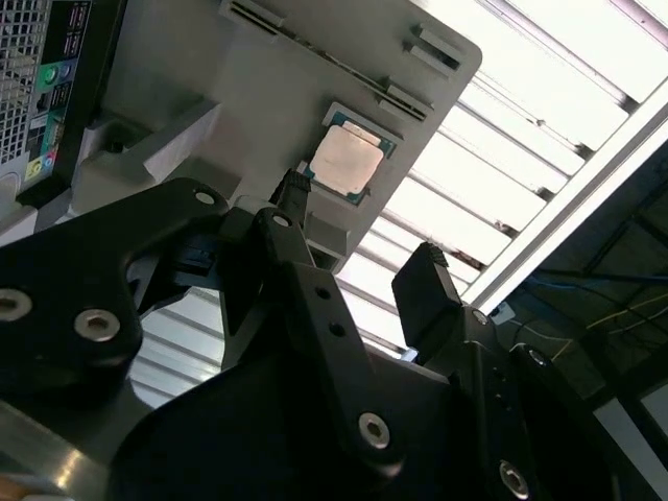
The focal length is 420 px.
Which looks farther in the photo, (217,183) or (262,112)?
(217,183)

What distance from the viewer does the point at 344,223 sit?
1.096 ft

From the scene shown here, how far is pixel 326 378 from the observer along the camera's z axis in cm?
6.9

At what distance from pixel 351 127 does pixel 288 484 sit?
251mm

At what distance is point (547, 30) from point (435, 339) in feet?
0.792

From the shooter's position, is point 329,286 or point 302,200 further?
point 302,200

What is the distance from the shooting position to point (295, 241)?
10.8 centimetres

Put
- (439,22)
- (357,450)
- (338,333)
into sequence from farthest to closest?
(439,22)
(338,333)
(357,450)

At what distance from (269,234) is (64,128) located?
0.263 meters

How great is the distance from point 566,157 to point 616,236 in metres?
1.093

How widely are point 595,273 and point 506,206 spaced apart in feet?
3.626

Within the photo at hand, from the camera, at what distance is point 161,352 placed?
0.430 metres

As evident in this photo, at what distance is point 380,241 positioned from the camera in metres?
0.350

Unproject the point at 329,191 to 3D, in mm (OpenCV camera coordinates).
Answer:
(-2, -42, 308)

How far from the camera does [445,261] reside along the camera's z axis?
150 mm

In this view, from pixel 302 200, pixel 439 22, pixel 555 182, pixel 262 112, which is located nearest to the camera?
pixel 302 200

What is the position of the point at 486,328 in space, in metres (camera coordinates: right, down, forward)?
(0.046, 0.024, 0.123)

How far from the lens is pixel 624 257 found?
1.237 meters

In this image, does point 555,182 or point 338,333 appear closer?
point 338,333

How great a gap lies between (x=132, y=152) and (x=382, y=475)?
0.603 feet

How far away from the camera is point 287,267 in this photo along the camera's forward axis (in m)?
0.093

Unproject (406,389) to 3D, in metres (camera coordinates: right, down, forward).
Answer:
(0.015, 0.030, 0.086)

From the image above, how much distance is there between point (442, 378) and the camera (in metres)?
0.096
